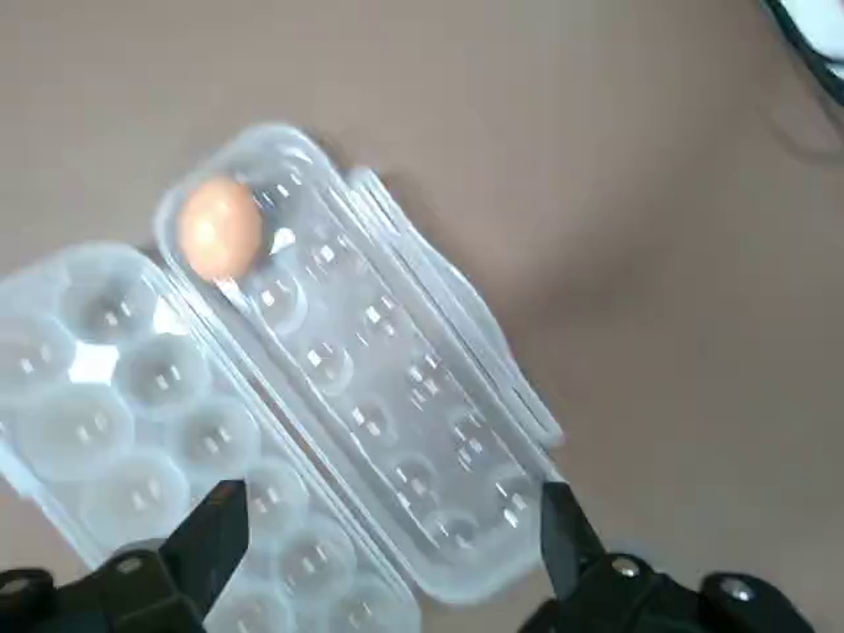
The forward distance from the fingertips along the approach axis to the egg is 128 mm.
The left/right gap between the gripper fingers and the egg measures 103 mm left.
